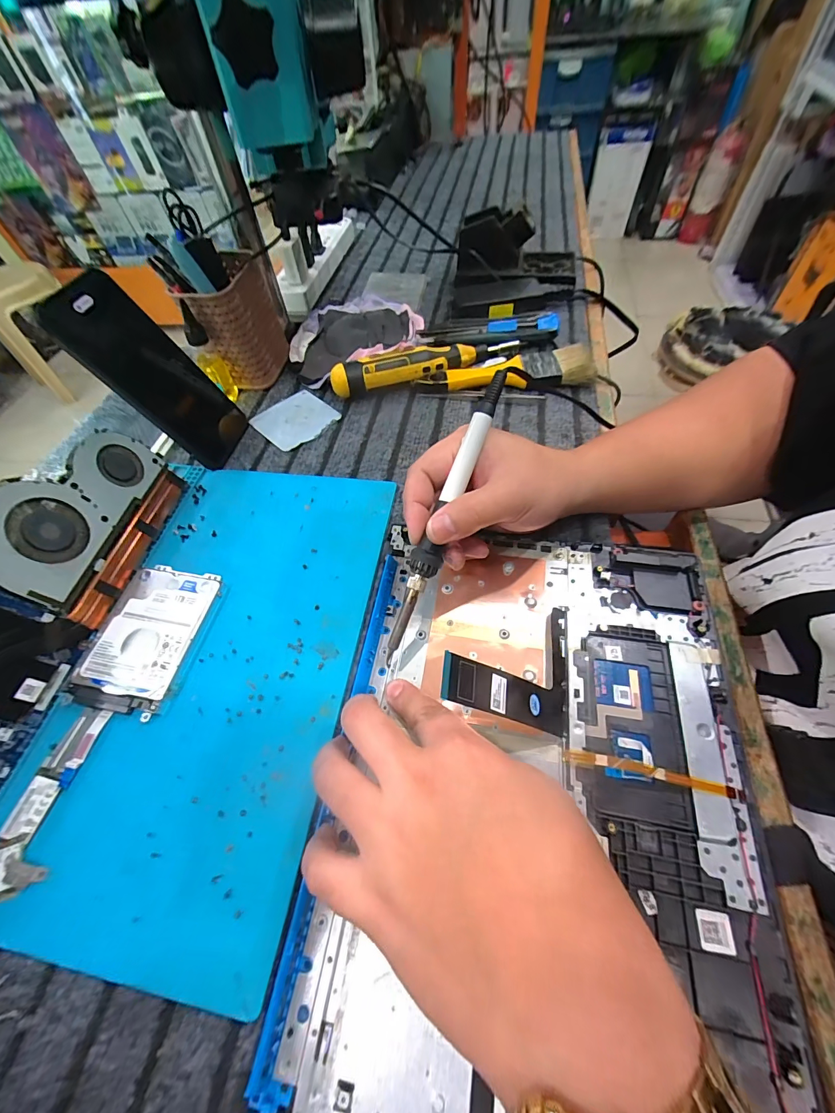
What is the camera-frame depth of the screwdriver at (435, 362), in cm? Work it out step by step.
Opposite edges: (330, 385), (517, 341)
Real span parallel to the image plane ≈ 21.1 cm
Apparent span = √((517 − 330)² + (385 − 341)²) = 192 px
Focal length ≈ 390 px
Distance = focal length × real span / apparent span = 390 × 21.1 / 192 = 42.9 cm
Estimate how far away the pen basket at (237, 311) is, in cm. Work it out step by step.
Opposite edges: (222, 255), (288, 356)
Real span parallel to the image plane ≈ 13.7 cm
Apparent span = √((288 − 222)² + (356 − 255)²) = 121 px
Distance = focal length × real span / apparent span = 390 × 13.7 / 121 = 44.2 cm
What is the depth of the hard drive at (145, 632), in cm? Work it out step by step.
Opposite edges: (178, 571), (106, 709)
Real span parallel to the image plane ≈ 11.8 cm
Apparent span = √((178 − 106)² + (709 − 571)²) = 156 px
Distance = focal length × real span / apparent span = 390 × 11.8 / 156 = 29.5 cm
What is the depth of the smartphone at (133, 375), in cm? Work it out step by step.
Opposite edges: (61, 287), (230, 456)
Real span parallel to the image plane ≈ 21.9 cm
Apparent span = √((230 − 61)² + (456 − 287)²) = 239 px
Distance = focal length × real span / apparent span = 390 × 21.9 / 239 = 35.7 cm
